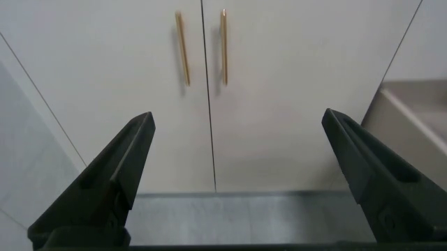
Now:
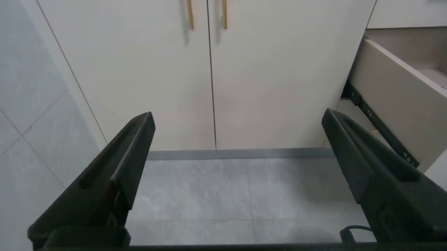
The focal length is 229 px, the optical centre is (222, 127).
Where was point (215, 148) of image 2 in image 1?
[214, 190]
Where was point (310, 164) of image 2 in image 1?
[315, 202]
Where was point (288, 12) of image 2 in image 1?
[298, 65]
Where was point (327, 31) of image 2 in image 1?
[340, 82]
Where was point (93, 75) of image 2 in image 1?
[80, 125]
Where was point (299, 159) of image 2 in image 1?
[304, 195]
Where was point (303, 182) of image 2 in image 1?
[308, 224]
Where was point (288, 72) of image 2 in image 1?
[295, 122]
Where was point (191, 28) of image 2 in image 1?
[187, 83]
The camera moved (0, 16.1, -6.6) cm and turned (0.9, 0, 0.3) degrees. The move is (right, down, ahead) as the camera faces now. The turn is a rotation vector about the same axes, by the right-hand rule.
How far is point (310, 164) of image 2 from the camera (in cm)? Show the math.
Match in image 1: (315, 202)
Lens distortion: small
With the camera's turn undone = (315, 202) rotated by (-0.9, 0, -0.3) degrees = (316, 206)
Parallax in y = 206 - 164 = 42 px
Pixels from centre = 206 - 127 = 79 px
Depth = (focal length * move down - pixels from centre * move ahead) / parallax = (229 * 16.1 - 79 * (-6.6)) / 42 = (3686.9 - (-521.4)) / 42 = 4208.3 / 42 = 100.2 cm
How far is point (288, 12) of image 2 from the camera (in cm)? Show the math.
Match in image 1: (298, 65)
Lens distortion: small
With the camera's turn undone = (298, 65) rotated by (-0.9, 0, -0.3) degrees = (297, 68)
Parallax in y = 68 - 12 = 56 px
Pixels from centre = 68 - 127 = -59 px
Depth = (focal length * move down - pixels from centre * move ahead) / parallax = (229 * 16.1 - (-59) * (-6.6)) / 56 = (3686.9 - 389.4) / 56 = 3297.5 / 56 = 58.9 cm
